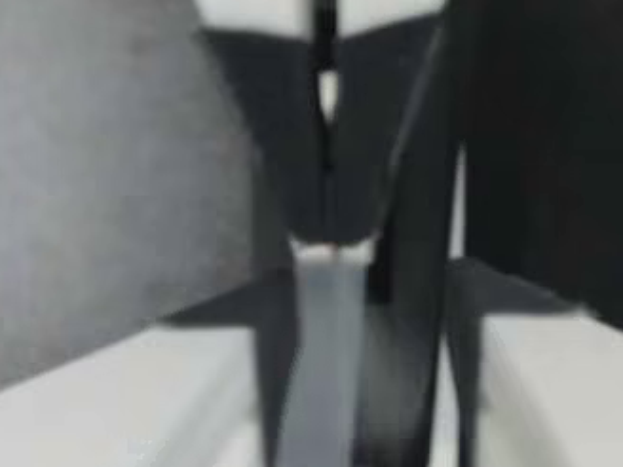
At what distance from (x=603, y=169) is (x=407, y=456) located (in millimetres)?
105

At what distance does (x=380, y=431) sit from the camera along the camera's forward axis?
1.052 ft

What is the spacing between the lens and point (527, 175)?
1.181 feet

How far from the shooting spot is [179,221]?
378mm

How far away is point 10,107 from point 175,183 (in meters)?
0.06

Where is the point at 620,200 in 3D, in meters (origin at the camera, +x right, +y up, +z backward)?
(0.091, 0.010, -0.355)

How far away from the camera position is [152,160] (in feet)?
1.25

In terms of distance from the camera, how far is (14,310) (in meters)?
0.38

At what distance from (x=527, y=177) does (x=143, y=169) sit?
118mm

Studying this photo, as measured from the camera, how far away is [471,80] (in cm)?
36.5

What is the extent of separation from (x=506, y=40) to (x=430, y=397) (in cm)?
11.1

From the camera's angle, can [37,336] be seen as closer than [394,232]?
No

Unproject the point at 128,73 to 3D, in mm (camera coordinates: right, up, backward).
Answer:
(-57, 50, -384)

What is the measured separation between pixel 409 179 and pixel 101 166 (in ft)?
0.36

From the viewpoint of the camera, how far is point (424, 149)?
0.33 metres

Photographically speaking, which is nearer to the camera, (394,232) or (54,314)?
(394,232)

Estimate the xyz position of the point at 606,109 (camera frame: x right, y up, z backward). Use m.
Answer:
(0.087, 0.037, -0.358)

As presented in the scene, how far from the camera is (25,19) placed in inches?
15.35

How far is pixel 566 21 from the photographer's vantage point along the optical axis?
1.186 feet

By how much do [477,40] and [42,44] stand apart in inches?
5.38
